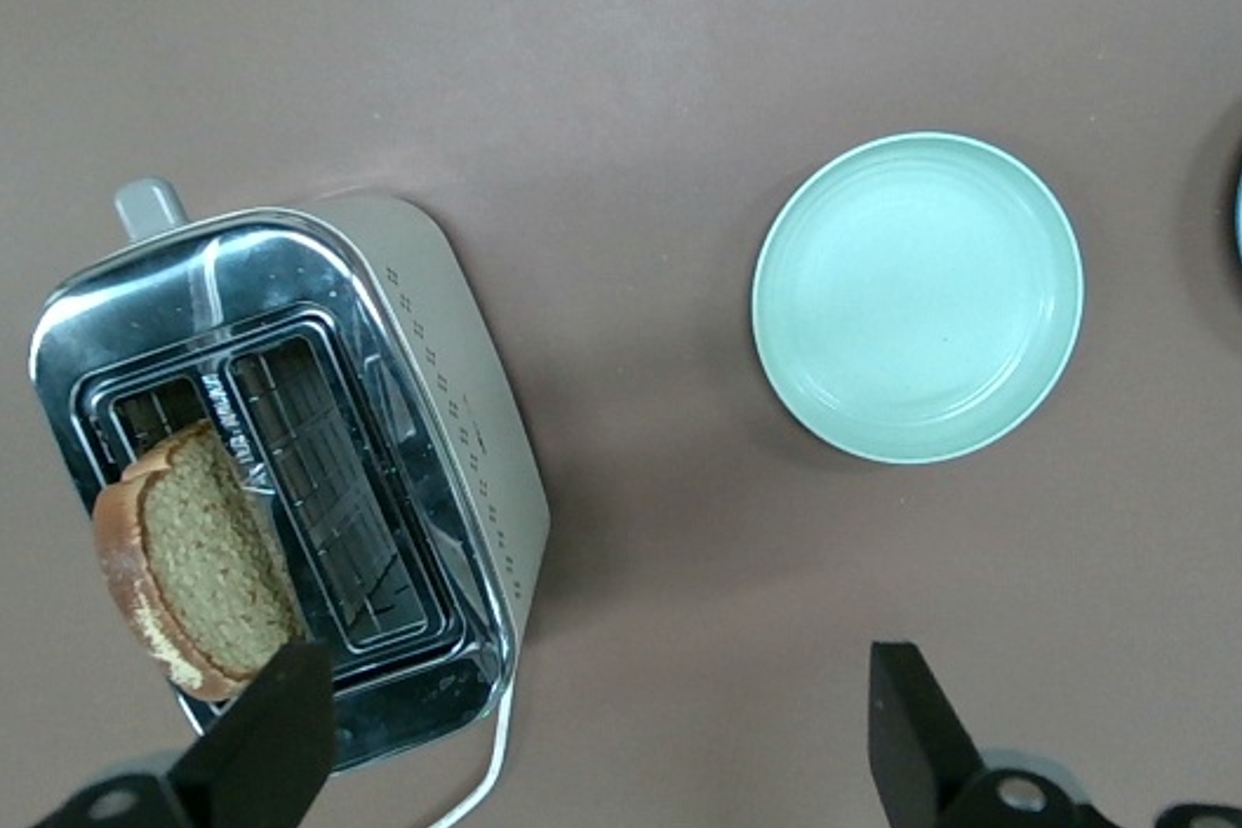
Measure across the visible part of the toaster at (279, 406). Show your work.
Physical span ~ 24.3 cm
Endpoints: (206, 222), (415, 744)
Span in the image = sqrt((415 - 206)**2 + (744 - 222)**2) = 562 px
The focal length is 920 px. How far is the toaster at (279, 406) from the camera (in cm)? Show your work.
Depth = focal length * physical span / span in the image = 920 * 24.3 / 562 = 39.8 cm
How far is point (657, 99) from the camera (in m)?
0.536
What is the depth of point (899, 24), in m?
0.533
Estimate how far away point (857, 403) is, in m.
0.564
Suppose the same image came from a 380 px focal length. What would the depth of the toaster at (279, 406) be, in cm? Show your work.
Depth = focal length * physical span / span in the image = 380 * 24.3 / 562 = 16.4 cm
